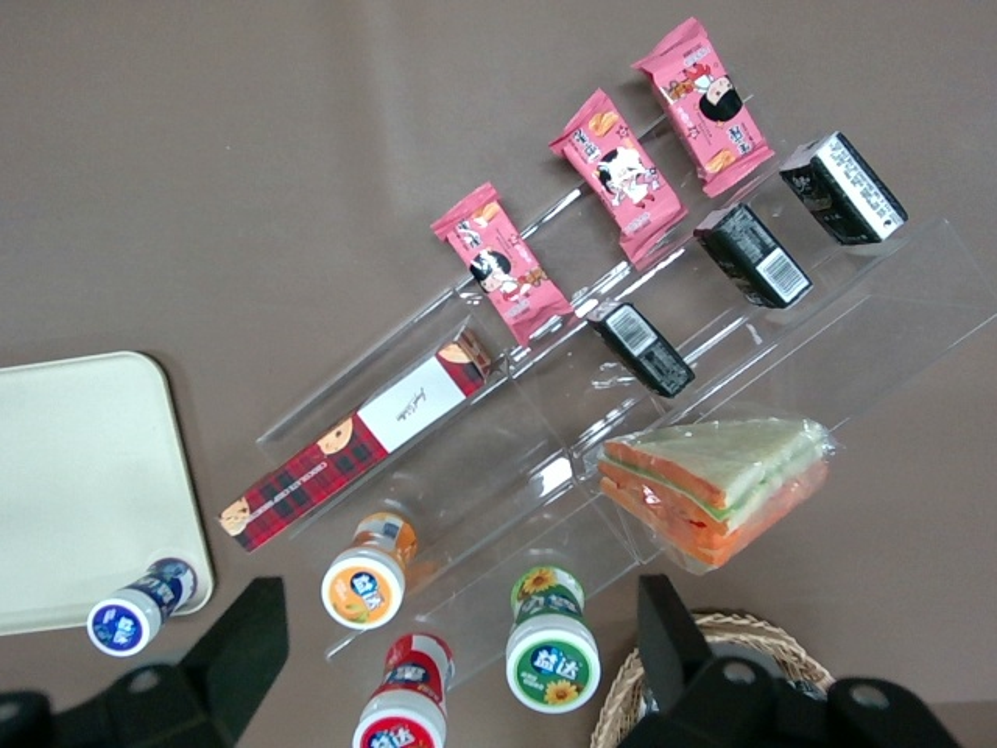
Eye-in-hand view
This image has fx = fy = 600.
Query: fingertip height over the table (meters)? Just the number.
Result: 0.403
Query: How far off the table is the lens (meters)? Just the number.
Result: 0.546
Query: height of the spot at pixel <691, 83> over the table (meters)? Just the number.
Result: 0.066
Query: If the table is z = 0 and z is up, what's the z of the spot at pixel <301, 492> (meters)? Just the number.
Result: 0.111
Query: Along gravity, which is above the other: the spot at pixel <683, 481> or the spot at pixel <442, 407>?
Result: spot at pixel <683, 481>
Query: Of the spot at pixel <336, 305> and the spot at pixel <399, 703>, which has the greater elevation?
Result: spot at pixel <399, 703>
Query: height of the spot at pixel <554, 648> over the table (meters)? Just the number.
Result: 0.230
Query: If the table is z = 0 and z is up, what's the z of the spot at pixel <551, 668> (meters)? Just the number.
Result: 0.231
